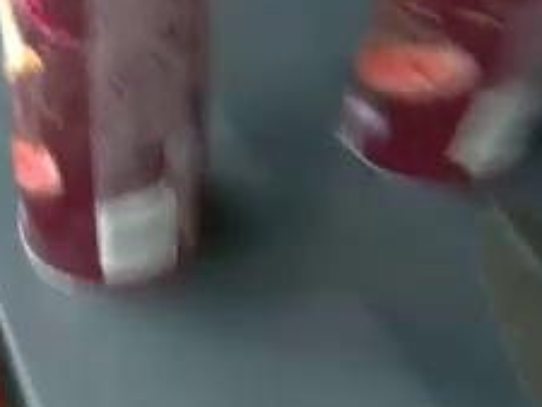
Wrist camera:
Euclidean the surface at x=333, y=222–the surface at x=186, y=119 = 8 centimetres
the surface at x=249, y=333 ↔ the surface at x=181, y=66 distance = 9 centimetres
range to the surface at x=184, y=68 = 22 centimetres
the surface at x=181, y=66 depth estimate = 22 centimetres
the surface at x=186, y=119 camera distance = 24 centimetres
